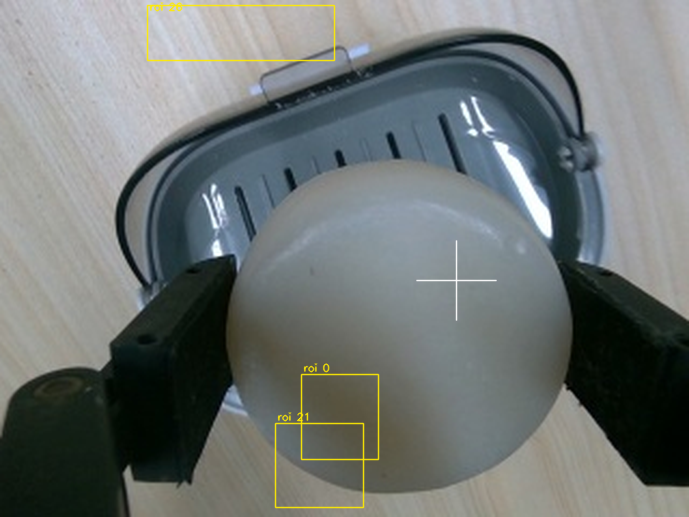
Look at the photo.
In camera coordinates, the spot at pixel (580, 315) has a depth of 86 mm.
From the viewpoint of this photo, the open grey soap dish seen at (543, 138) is 155 mm away.
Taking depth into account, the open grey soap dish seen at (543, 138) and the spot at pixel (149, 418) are 143 mm apart.
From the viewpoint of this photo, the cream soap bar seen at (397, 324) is 79 mm away.
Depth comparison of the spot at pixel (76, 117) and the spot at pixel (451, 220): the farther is the spot at pixel (76, 117).
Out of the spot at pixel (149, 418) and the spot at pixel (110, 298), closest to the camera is the spot at pixel (149, 418).
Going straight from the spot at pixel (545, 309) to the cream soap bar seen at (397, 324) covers 26 mm.
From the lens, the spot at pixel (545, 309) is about 81 mm away.
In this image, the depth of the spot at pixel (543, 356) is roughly 83 mm.
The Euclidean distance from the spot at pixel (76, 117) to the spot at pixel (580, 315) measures 169 mm.
